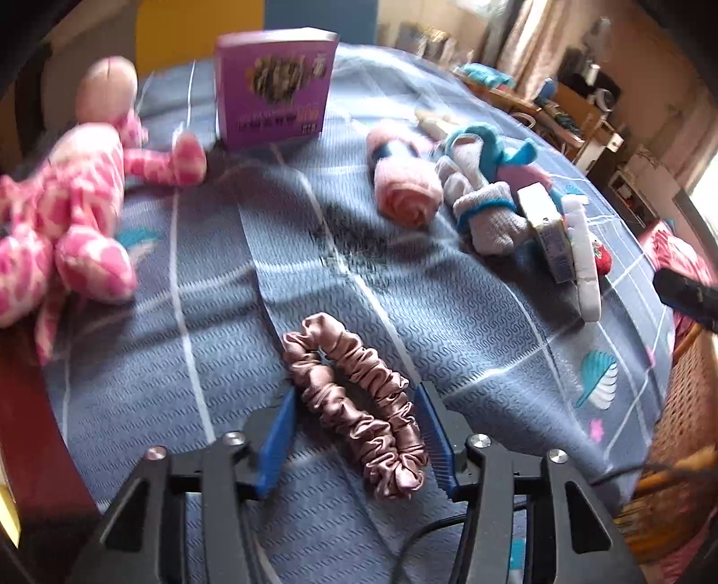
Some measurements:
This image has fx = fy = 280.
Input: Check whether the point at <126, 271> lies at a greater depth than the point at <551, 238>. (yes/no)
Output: no
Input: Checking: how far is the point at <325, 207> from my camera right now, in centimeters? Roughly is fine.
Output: around 18 centimeters
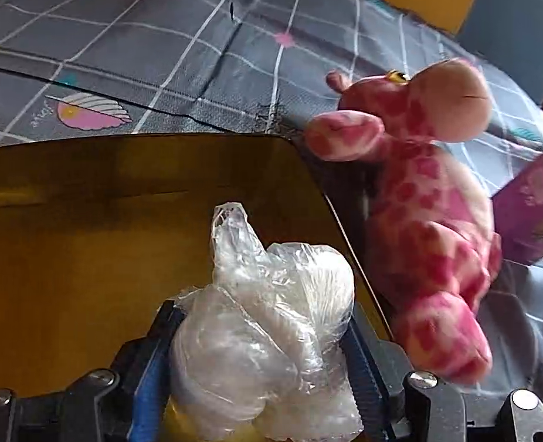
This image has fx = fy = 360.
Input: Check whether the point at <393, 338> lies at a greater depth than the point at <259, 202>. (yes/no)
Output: no
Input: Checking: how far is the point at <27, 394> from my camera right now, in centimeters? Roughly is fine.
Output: around 14 centimeters
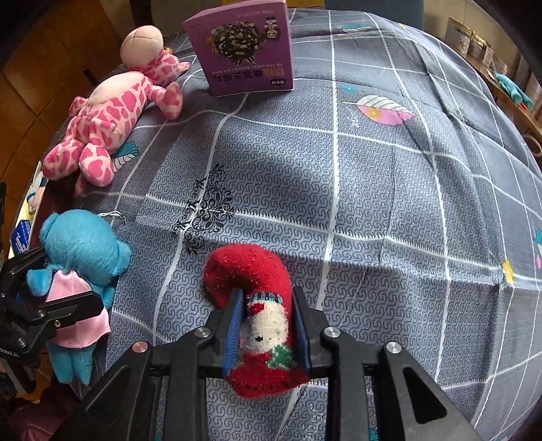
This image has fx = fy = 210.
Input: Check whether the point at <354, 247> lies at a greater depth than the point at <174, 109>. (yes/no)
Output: no
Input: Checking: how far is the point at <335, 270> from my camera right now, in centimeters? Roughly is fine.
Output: around 13 centimeters
